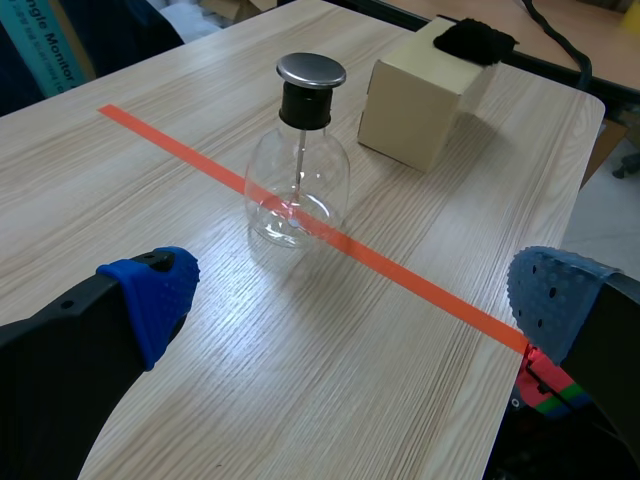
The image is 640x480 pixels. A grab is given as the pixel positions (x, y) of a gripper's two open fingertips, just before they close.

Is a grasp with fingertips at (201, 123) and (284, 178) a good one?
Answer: No

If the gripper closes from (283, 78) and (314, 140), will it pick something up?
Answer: Yes

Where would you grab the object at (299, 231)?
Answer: [[267, 86], [349, 130]]

